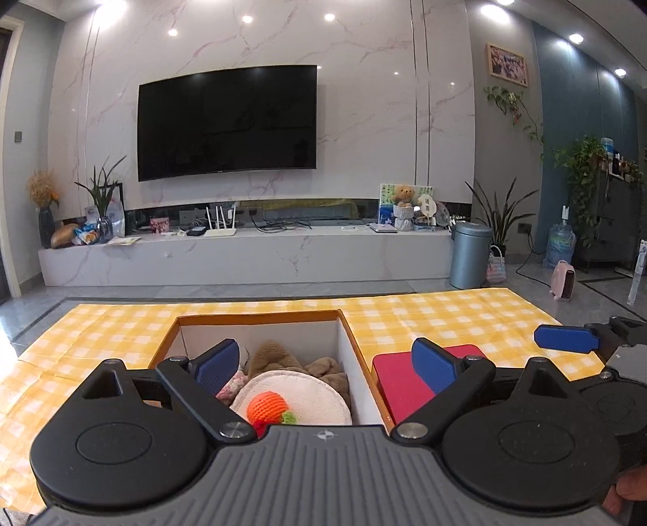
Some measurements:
Input: How far into the scene is the grey bin located at (469, 254), counting from the camera?
Output: The camera is 5.6 feet from the grey bin located at (469, 254).
Input: Distance of the spot at pixel (516, 172) relative to the pink heater located at (564, 279)?
Output: Around 3.4 feet.
Input: Give me the range from the camera to the marble TV bench located at (242, 254).
Output: Its depth is about 5.9 feet.
Input: the depth at the yellow checked tablecloth located at (444, 319)?
Output: Around 1.9 feet.
Input: Need depth of the spot at pixel (295, 357) from the camera.
Output: It's about 1.3 feet away.
Input: how about the open orange-rimmed box located at (259, 317), is it farther than 2 feet from the camera
Output: no
Input: Now find how far the brown plush located at (283, 356) is from the yellow checked tablecloth located at (444, 319).
Output: Somewhere around 1.2 feet.
Input: What's the camera depth reading for the orange knitted ball located at (267, 406)?
Output: It's about 0.8 feet away.
